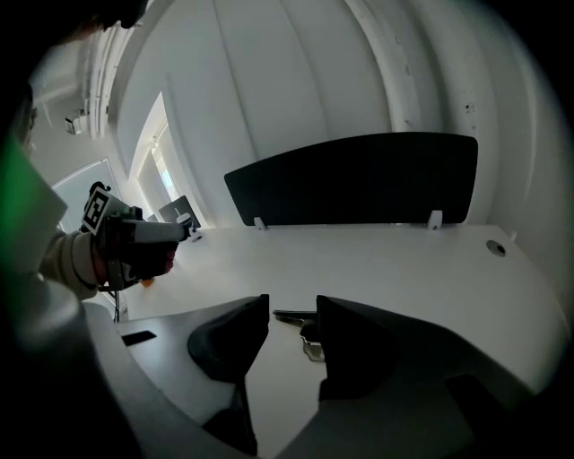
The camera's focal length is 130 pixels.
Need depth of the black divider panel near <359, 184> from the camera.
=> 13 in
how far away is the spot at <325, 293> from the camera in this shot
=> 10 in
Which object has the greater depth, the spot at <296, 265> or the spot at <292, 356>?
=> the spot at <296, 265>
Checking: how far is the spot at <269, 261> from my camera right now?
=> 15 in
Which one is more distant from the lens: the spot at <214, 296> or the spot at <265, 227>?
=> the spot at <265, 227>
